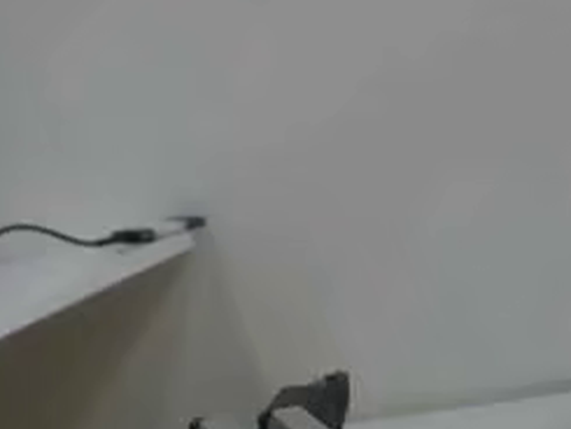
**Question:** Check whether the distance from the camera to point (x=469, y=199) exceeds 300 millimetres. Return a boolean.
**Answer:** True

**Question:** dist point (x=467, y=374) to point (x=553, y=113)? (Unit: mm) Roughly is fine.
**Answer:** Best guess: 257 millimetres.

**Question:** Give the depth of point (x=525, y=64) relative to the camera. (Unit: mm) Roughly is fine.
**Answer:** Around 642 millimetres.

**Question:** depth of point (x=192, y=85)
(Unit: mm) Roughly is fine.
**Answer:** Looks like 750 millimetres.

